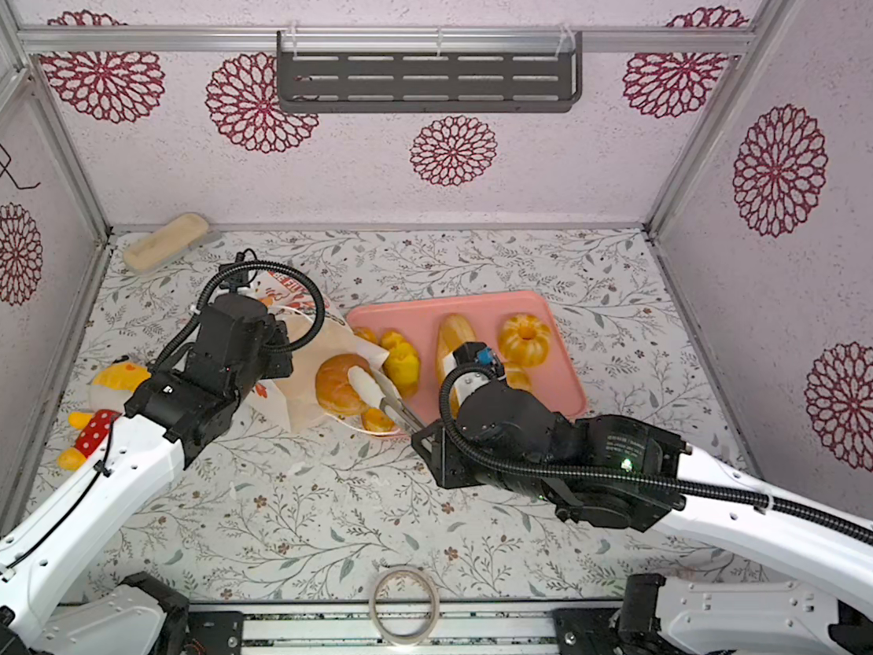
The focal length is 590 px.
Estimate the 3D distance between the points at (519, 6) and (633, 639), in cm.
88.5
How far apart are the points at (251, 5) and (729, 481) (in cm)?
87.7
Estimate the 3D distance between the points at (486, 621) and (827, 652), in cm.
39.6
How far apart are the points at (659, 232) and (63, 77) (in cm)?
122.0
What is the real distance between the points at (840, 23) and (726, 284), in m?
0.454
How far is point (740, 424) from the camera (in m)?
1.008
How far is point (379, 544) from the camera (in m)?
0.837
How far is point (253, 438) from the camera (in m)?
0.946
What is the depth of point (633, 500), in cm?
44.5
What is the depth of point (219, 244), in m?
1.211
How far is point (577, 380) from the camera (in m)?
1.006
